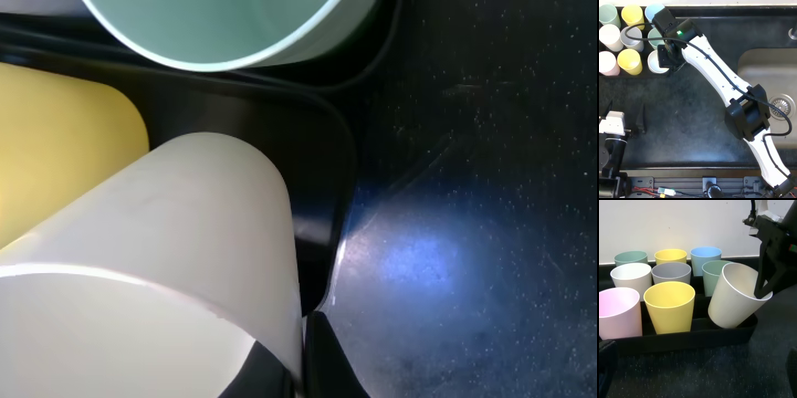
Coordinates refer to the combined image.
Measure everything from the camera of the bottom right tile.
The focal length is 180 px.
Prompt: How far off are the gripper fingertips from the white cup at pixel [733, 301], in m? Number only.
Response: 0.157

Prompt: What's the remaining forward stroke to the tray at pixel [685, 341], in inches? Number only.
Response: 5.5

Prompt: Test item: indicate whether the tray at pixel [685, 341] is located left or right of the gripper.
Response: left

